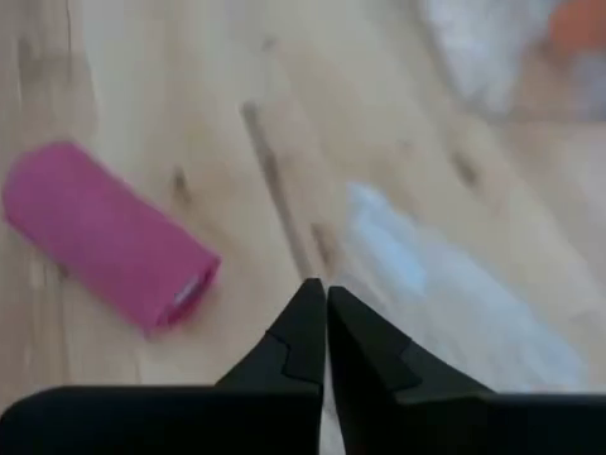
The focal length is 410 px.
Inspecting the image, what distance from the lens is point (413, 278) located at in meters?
0.236

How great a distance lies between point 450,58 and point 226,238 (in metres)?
0.241

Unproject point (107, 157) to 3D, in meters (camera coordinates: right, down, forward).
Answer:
(-0.116, -0.042, 0.239)

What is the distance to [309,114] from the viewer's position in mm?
282

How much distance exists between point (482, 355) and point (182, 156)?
20.5 centimetres

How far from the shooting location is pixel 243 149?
0.847 feet

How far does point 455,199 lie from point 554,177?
8.4cm

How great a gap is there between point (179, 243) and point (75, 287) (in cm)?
6.3

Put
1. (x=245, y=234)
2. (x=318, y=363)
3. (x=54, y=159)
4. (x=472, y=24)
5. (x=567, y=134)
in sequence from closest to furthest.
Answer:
1. (x=318, y=363)
2. (x=54, y=159)
3. (x=245, y=234)
4. (x=567, y=134)
5. (x=472, y=24)

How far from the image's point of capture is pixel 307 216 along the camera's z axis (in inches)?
9.58

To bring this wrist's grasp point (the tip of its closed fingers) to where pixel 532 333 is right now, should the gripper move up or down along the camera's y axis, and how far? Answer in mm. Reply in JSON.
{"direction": "down", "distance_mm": 40}

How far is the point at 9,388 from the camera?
0.574ft

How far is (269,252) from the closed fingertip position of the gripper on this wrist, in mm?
122

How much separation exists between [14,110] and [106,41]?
8.1 cm

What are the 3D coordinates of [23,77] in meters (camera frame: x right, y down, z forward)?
(-0.180, -0.096, 0.255)

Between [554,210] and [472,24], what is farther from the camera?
[472,24]

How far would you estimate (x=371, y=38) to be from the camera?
33.1 centimetres

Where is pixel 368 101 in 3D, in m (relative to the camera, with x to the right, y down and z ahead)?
(0.046, -0.090, 0.297)

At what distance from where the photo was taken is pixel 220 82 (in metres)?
0.281

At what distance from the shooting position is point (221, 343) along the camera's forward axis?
20.1cm

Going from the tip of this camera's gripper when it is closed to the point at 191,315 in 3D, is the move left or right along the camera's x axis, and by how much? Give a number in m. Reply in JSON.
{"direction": "left", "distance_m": 0.063}

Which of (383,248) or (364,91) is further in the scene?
(364,91)

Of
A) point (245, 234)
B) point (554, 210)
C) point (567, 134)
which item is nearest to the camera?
point (245, 234)

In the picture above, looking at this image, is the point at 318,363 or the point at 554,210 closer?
the point at 318,363

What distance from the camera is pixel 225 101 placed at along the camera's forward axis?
274 millimetres

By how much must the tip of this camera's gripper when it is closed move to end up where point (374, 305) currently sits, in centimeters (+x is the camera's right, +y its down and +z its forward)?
(3.2, 2.3, 11.5)

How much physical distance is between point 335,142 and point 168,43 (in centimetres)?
14.2
